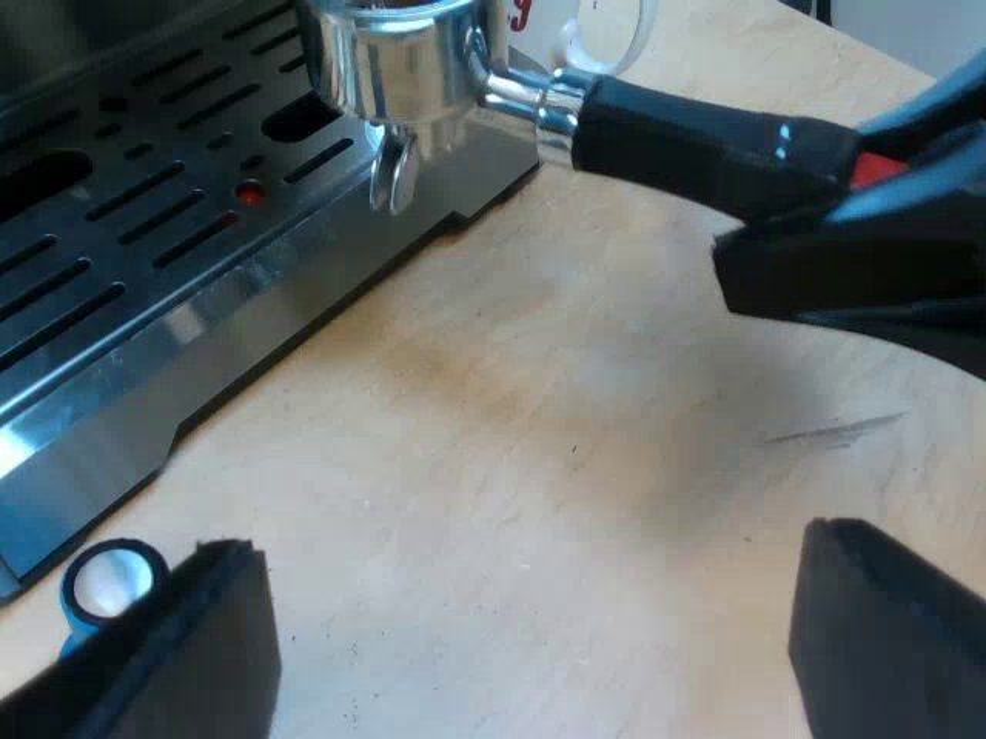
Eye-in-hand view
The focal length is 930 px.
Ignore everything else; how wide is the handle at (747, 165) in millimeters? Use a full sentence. From the image, the width of the handle at (747, 165) is estimated at 25 millimeters.
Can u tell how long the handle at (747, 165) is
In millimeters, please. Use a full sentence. The overall length of the handle at (747, 165) works out to 70 millimeters.
